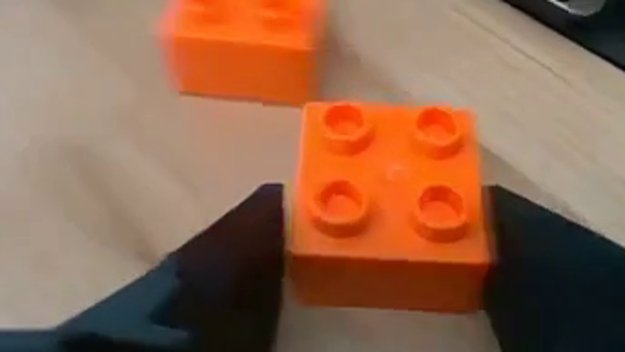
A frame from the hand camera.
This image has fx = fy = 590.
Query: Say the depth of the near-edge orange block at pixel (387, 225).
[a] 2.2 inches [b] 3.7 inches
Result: b
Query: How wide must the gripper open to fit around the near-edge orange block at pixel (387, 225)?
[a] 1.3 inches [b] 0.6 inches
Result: a
